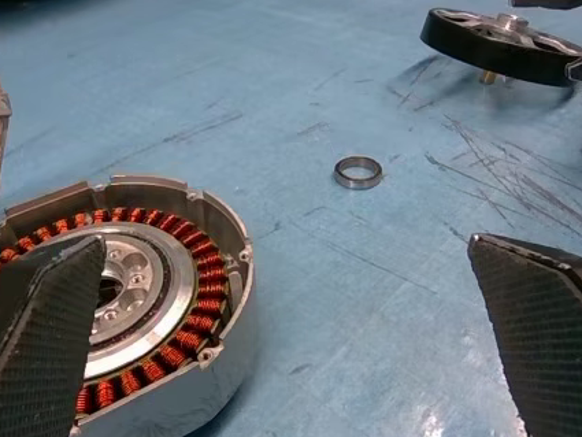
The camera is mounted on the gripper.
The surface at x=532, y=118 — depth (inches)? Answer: 10.8 in.
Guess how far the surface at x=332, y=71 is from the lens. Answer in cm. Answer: 32.6 cm.
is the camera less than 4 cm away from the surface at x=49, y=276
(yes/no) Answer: No.
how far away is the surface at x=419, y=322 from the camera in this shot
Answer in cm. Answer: 17.3 cm.
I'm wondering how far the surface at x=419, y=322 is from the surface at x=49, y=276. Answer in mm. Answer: 125 mm.
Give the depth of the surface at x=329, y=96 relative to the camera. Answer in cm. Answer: 29.9 cm.
